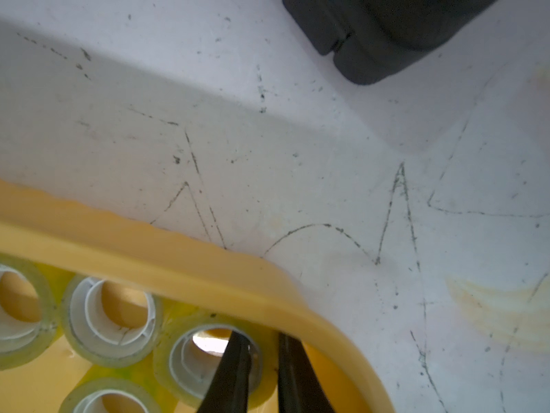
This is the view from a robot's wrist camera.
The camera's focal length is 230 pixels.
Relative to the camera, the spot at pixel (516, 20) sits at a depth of 120 mm.
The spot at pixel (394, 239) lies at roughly 125 mm from the camera.
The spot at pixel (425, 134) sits 121 mm from the camera.
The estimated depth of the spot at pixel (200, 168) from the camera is 109 mm.
